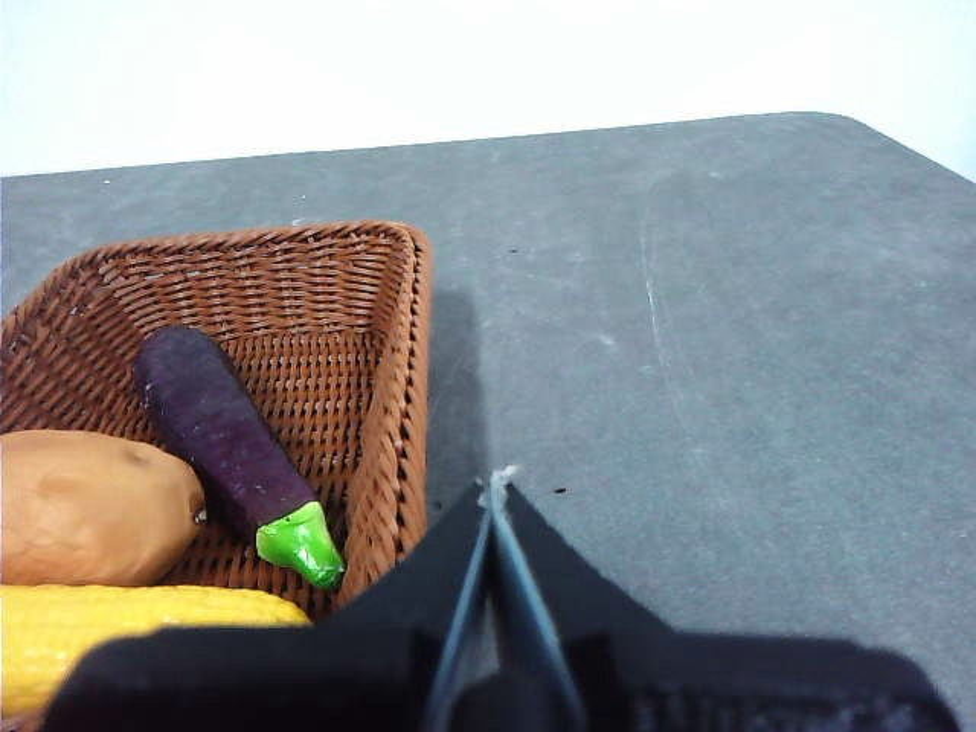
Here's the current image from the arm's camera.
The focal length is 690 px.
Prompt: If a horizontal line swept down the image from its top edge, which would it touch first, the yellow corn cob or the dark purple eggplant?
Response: the dark purple eggplant

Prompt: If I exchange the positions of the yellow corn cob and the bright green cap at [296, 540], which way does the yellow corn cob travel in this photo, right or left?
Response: right

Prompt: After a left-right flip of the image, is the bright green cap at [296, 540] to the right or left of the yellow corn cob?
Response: left

